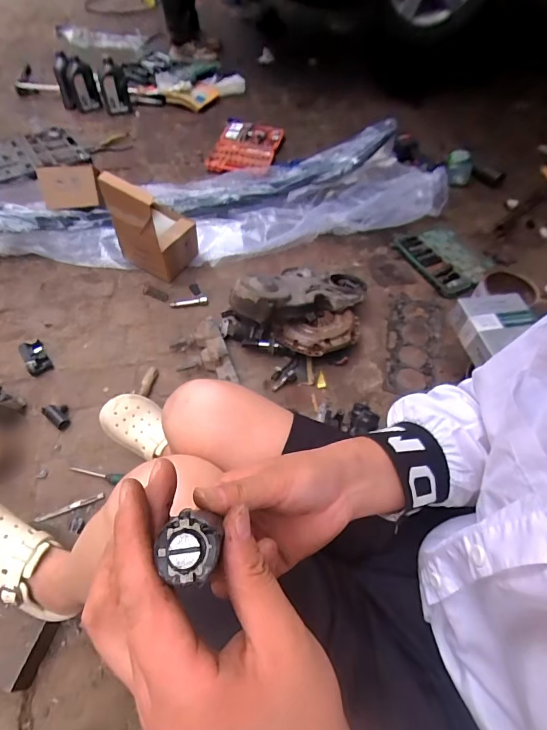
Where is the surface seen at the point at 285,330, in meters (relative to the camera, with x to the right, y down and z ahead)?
(0.030, -0.085, 0.992)

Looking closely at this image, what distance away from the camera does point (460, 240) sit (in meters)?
1.332

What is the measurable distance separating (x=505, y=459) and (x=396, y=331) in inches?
34.29

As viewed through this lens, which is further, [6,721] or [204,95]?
[204,95]

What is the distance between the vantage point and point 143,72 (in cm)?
183.1

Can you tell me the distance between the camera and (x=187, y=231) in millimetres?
1115

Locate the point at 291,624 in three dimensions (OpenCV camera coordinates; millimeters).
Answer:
(8, 112, 174)

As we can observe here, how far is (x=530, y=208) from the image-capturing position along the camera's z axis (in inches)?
60.60

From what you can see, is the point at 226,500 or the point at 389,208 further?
the point at 389,208

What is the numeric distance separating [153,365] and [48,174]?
638 mm

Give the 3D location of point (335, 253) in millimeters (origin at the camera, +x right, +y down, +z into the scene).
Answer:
(200, -361, 1312)

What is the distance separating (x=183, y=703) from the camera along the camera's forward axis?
13.9 centimetres

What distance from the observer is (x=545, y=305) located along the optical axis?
3.883ft

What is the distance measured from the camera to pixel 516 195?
1542 millimetres

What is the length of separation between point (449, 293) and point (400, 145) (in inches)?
29.08

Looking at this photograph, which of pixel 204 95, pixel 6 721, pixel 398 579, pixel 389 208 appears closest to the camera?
pixel 398 579

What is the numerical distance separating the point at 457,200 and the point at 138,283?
3.806ft

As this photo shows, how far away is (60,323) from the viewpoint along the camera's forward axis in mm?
1069

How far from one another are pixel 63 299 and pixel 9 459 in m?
0.457

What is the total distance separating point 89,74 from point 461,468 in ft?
6.732

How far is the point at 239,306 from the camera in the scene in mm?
927

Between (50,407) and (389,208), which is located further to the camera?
(389,208)

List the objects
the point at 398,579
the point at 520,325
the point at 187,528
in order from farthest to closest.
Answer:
the point at 520,325 > the point at 398,579 > the point at 187,528
